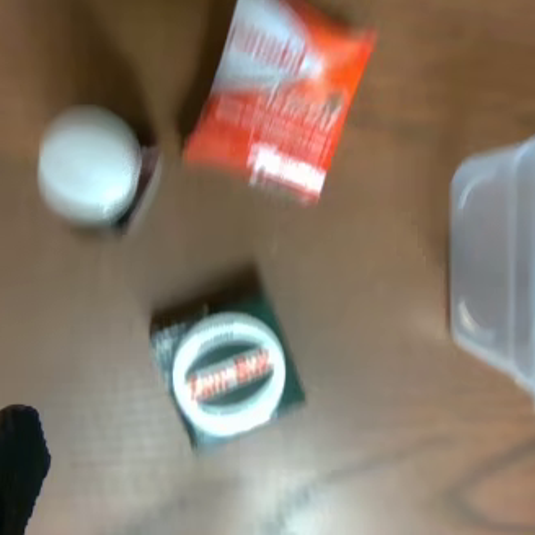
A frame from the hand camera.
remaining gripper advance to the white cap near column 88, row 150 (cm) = 8.9
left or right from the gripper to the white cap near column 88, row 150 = left
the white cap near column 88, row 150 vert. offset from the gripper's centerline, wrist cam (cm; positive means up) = +2.6
